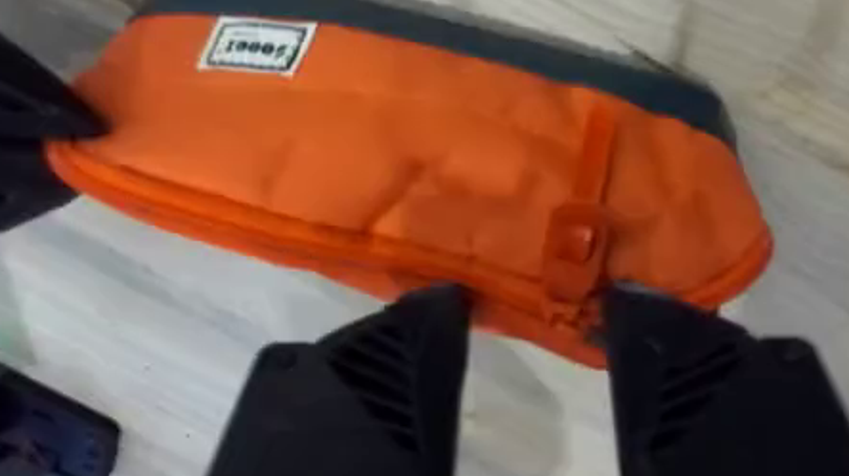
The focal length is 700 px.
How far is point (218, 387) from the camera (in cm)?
40.3
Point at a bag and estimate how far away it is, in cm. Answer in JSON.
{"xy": [396, 148], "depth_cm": 20.4}
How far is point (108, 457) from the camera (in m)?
0.461
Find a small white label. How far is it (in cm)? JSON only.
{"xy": [251, 44], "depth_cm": 22.4}
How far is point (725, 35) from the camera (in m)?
0.233
